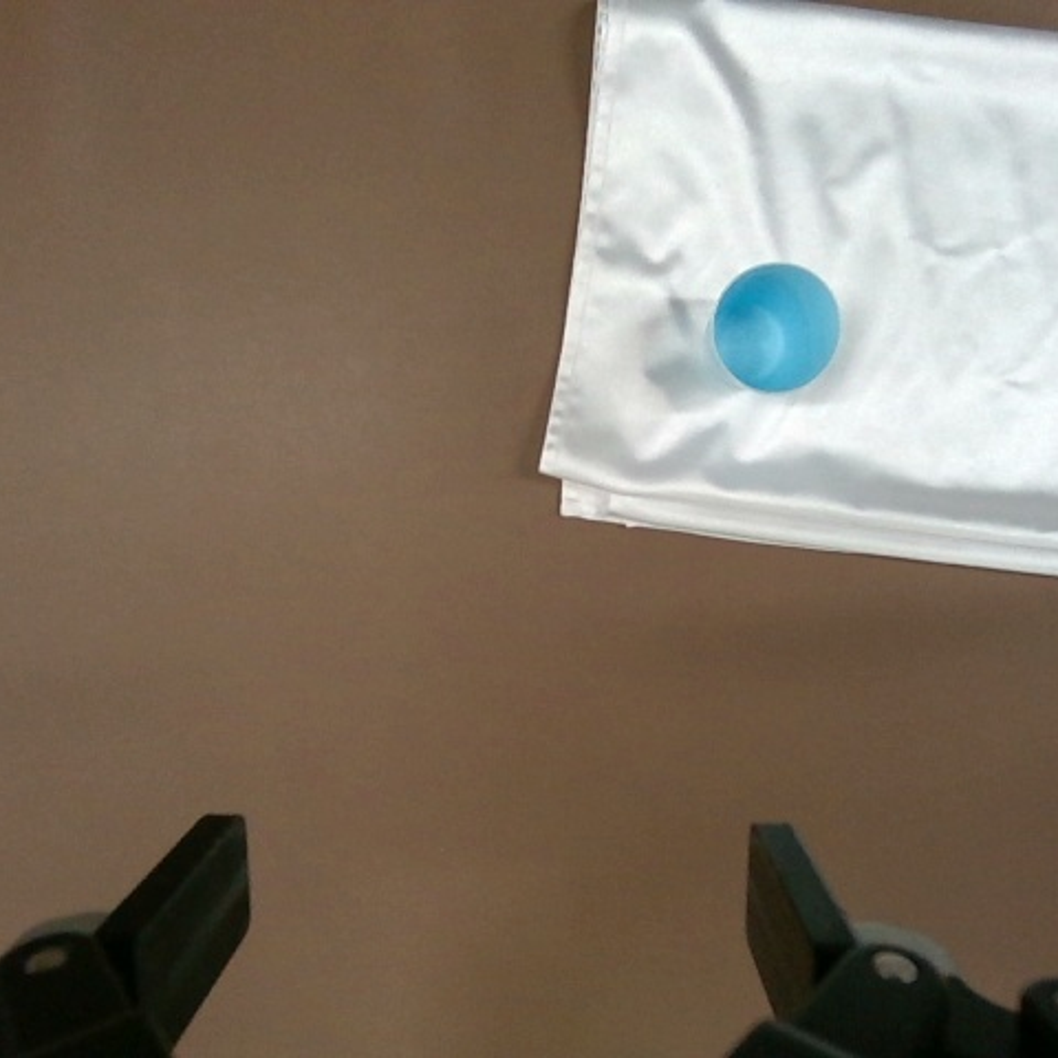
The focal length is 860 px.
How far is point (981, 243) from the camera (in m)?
0.571
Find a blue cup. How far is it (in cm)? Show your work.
Pixel: (774, 318)
Opposite edges: (775, 265), (775, 391)
Apparent size = 391 - 265 = 126 px
Physical size: about 7.2 cm
Distance = focal length * physical size / apparent size = 860 * 7.2 / 126 = 49.1 cm
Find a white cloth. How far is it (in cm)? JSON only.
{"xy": [1019, 203], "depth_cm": 56.8}
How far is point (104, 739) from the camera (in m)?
0.608
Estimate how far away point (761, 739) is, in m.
0.609
